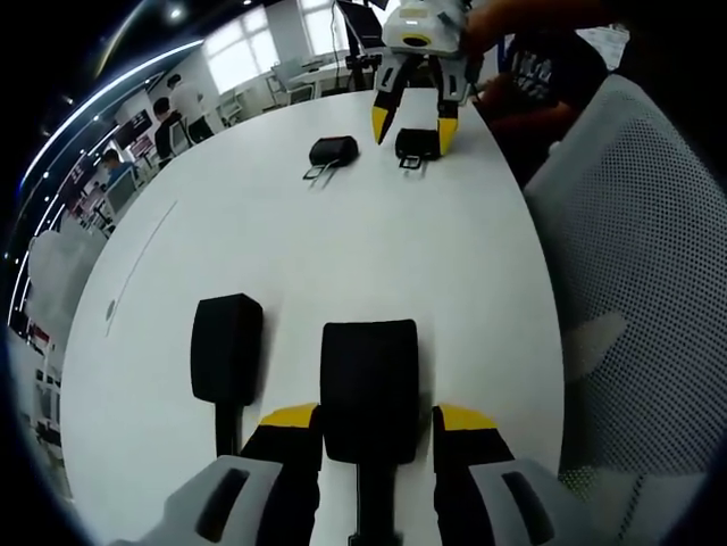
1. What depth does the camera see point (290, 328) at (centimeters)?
16.2
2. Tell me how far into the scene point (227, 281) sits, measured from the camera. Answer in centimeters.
19.3
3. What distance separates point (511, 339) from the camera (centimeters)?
13.6
